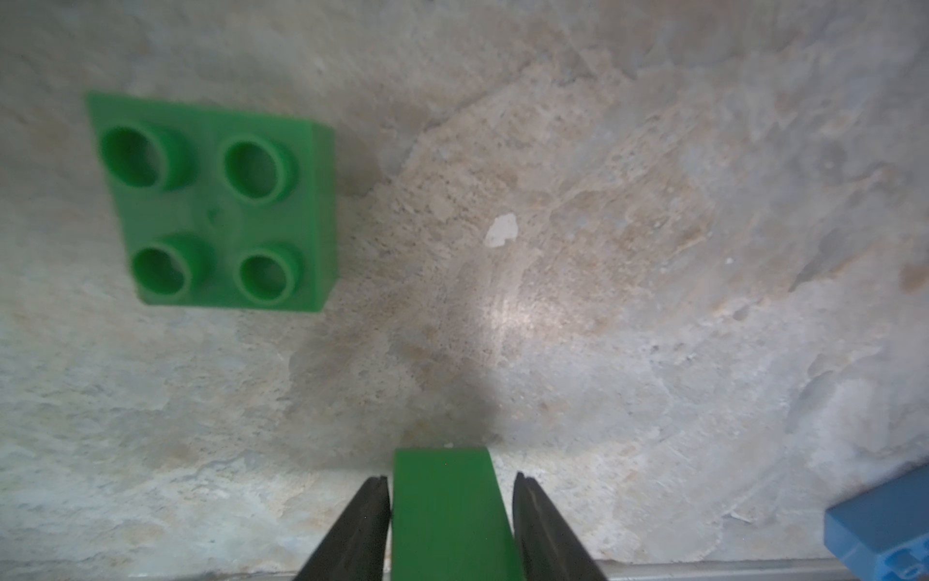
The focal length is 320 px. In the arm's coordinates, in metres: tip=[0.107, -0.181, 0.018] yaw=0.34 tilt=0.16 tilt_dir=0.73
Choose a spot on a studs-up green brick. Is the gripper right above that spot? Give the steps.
Studs-up green brick: pixel (220, 180)
Going straight down, the gripper lands at: (448, 474)
Offset right in the picture ≈ -0.039 m
Offset up in the picture ≈ 0.081 m
Picture right, in the arm's axes = (cos(yaw), sin(yaw)) = (cos(0.34), sin(0.34)) = (0.943, 0.333)
Picture up, in the arm's axes = (-sin(yaw), cos(yaw)) = (-0.333, 0.943)
Move = offset right × picture right + offset up × picture up = -0.039 × (0.943, 0.333) + 0.081 × (-0.333, 0.943) = (-0.064, 0.063) m
New position = tip + move = (0.107, -0.181) + (-0.064, 0.063) = (0.043, -0.118) m
Distance to move = √((-0.064)² + 0.063²) = 0.090 m
Lined up (within 0.02 m)? 0.090 ≥ 0.02, so no
